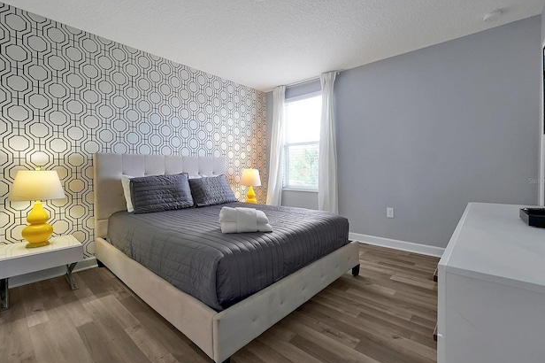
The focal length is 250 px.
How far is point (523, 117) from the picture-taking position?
240 cm

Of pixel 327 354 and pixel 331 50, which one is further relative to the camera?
pixel 331 50

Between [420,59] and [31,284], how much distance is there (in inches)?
186

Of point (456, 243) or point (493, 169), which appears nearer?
point (456, 243)

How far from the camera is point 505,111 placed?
2483 millimetres

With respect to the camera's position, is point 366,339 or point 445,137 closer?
point 366,339

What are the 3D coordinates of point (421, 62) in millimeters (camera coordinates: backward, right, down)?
(-2952, 1806, -1441)

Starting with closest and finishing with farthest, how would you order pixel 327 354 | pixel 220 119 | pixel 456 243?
pixel 456 243 < pixel 327 354 < pixel 220 119

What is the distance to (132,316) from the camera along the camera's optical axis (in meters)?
1.79

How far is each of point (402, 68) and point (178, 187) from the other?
3.12m

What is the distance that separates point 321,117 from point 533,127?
231cm

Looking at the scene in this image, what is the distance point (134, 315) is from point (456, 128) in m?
3.57

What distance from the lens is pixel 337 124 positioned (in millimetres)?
3704

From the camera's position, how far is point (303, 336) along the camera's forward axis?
157cm

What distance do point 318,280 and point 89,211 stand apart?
2.52 metres

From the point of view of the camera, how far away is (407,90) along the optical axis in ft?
10.1

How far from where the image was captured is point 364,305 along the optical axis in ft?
6.28

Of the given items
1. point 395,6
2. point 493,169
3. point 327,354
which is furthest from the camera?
point 493,169

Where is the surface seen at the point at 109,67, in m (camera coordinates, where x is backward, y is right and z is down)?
(-2.79, -1.83, -1.27)

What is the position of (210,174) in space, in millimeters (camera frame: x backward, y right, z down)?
(-3681, -923, -99)

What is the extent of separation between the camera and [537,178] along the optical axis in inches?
92.3

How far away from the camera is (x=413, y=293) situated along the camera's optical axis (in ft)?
6.79

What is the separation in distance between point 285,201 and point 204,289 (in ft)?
10.3
